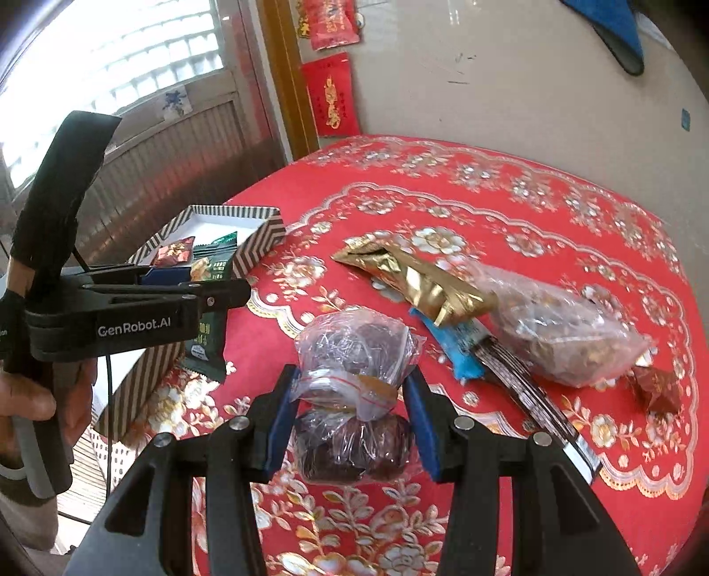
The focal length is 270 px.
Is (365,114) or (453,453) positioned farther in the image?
(365,114)

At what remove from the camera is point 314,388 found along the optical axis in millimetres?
96

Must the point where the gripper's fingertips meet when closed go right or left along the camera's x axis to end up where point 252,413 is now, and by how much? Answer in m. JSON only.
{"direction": "left", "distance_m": 0.035}

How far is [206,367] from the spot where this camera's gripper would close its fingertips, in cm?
10.5

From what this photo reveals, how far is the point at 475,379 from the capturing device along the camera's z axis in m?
0.178

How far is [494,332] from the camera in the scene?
174 mm

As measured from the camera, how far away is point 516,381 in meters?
0.147

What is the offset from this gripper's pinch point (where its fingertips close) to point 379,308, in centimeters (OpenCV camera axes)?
(2.3, -2.9, 10.7)

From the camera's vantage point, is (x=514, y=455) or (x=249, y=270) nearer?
(x=514, y=455)

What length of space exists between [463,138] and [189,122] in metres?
0.664

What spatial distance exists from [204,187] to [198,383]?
1.942 ft

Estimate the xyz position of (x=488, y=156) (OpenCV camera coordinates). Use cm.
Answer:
(28.8, -30.1, 46.3)

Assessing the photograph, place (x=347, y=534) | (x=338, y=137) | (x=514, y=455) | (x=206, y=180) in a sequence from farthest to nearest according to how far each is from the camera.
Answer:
(x=338, y=137), (x=206, y=180), (x=347, y=534), (x=514, y=455)

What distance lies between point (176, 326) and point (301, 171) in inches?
19.25

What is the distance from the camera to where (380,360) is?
10.6 centimetres

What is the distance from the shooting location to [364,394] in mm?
95

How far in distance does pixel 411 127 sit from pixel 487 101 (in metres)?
0.212

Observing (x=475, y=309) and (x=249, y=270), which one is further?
(x=249, y=270)

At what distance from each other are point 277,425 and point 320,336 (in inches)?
1.81

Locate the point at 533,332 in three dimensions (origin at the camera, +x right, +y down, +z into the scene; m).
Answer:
(0.110, 0.020, 0.137)

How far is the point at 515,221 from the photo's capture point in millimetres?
298

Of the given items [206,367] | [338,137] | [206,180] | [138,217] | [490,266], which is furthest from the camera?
[338,137]

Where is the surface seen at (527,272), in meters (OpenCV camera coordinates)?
(0.181, -0.028, 0.238)

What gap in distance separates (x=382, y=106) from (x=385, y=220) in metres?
0.474

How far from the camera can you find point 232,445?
0.212 feet

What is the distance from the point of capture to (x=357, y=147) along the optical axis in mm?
570

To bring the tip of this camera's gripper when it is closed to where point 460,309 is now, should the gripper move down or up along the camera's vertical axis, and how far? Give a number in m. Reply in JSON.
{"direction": "up", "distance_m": 0.031}
